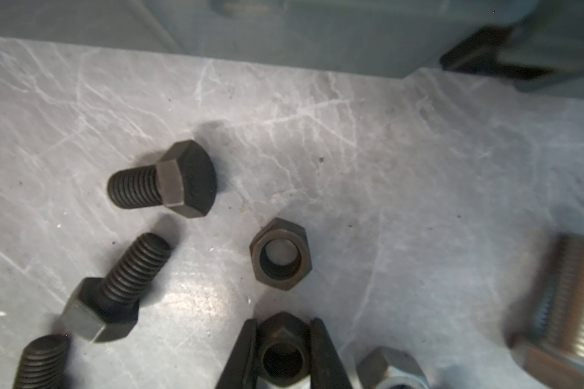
Is the silver nut at (396, 385) the wrong answer to 'which is more to the right in this image, the silver nut at (396, 385) or the black nut at (283, 354)?'
A) yes
B) no
B
If you removed whichever of the silver nut at (396, 385) or the black nut at (283, 354) is further left in the image, which would remain?
A) the black nut
B) the silver nut
B
